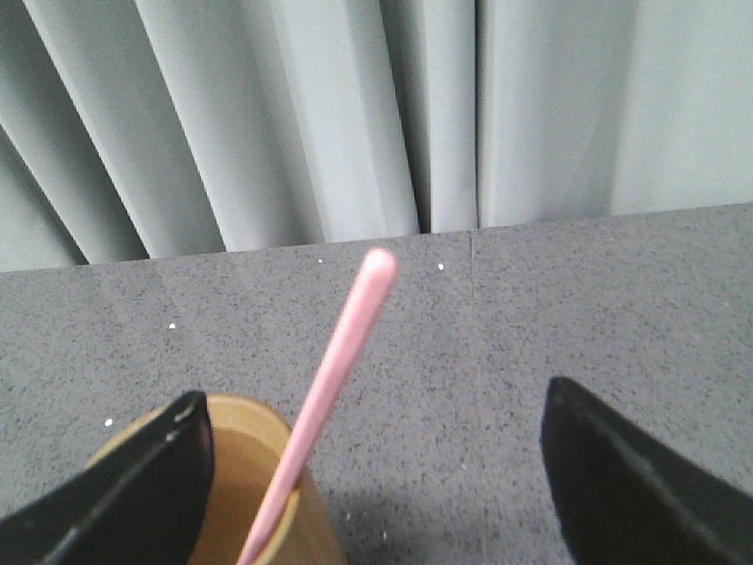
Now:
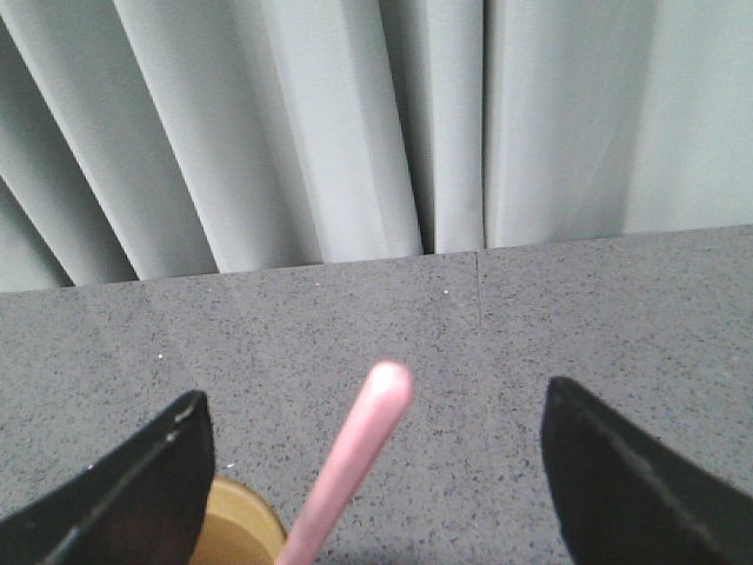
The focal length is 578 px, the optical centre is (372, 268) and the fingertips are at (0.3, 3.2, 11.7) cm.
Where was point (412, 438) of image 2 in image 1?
[407, 394]
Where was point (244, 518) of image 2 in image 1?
[258, 430]
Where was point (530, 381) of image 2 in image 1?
[516, 345]
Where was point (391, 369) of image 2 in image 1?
[382, 253]
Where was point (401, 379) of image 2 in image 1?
[391, 260]
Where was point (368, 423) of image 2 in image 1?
[359, 305]
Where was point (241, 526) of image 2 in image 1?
[255, 438]
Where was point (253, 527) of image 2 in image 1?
[266, 437]
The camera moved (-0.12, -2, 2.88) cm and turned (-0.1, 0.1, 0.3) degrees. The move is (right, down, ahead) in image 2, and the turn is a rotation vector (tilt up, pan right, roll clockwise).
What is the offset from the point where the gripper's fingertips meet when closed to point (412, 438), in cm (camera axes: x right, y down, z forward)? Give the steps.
Match in image 1: (407, 394)
Lens distortion: small
Corrected for the turn = (407, 394) rotated by (0.1, -0.1, -0.3) degrees = (407, 393)
Disparity in y = 393 - 438 = -45 px
Pixels from centre = 393 - 268 = 125 px
Depth = (focal length * move down - pixels from centre * move ahead) / disparity = (578 * (-2) - 125 * 2.88) / (-45) = (-1156 - 360) / (-45) = -1516 / (-45) = 33.7 cm
Right of the camera = (x - centre x) * depth / focal length = (412 - 372) * 33.7 / 578 = 2.3 cm
Down from the camera = (y - centre y) * depth / focal length = (438 - 268) * 33.7 / 578 = 9.9 cm
From the fingertips = (right, down, depth) - fingertips = (2.3, 9.9, 33.7) - (0.3, 3.2, 11.7) = (2.0, 6.7, 22.0) cm
Between the fingers? no
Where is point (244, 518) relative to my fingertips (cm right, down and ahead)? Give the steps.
Match in image 1: (258, 430)
Lens distortion: small
Corrected for the turn = (258, 430) rotated by (0.1, -0.1, -0.3) degrees = (258, 430)
Disparity in y = 430 - 518 = -88 px
Pixels from centre = 430 - 268 = 162 px
Depth = (focal length * move down - pixels from centre * move ahead) / disparity = (578 * (-2) - 162 * 2.88) / (-88) = (-1156 - 466.56) / (-88) = -1622.56 / (-88) = 18.4 cm
Right of the camera = (x - centre x) * depth / focal length = (244 - 372) * 18.4 / 578 = -4.1 cm
Down from the camera = (y - centre y) * depth / focal length = (518 - 268) * 18.4 / 578 = 8.0 cm
From the fingertips = (right, down, depth) - fingertips = (-4.1, 8.0, 18.4) - (0.3, 3.2, 11.7) = (-4.4, 4.8, 6.7) cm
Between the fingers? no
